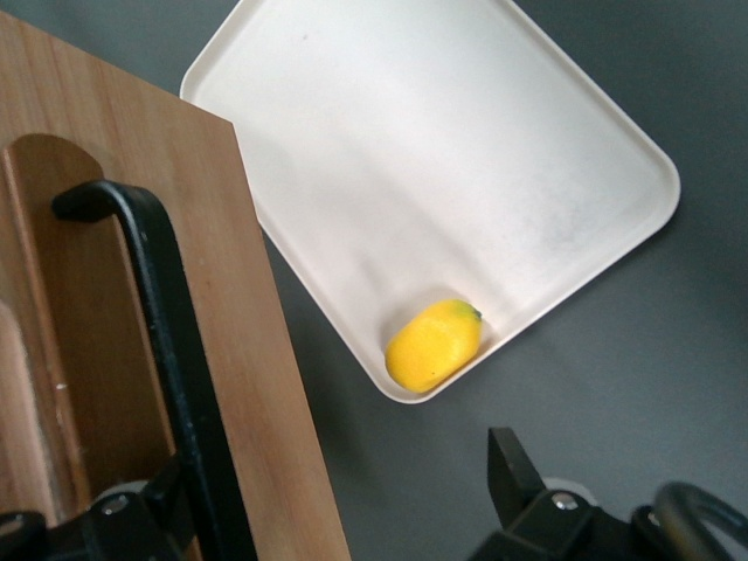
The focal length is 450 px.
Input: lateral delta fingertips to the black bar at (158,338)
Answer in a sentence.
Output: Lining my fingers up with the black bar at (158,338) takes a sideways move of 4.8 centimetres left.
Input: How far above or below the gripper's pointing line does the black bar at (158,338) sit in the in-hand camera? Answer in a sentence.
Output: To line the gripper up with the black bar at (158,338) in its own frame, it must move 4.3 centimetres up.
